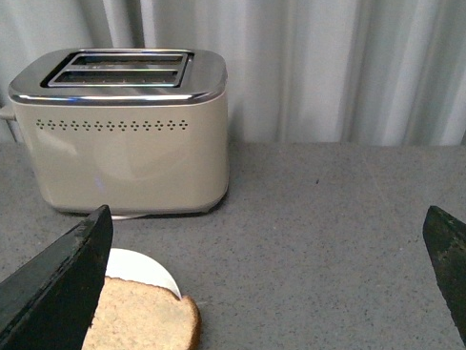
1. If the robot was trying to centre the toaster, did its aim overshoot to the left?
No
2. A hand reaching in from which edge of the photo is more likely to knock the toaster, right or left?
Left
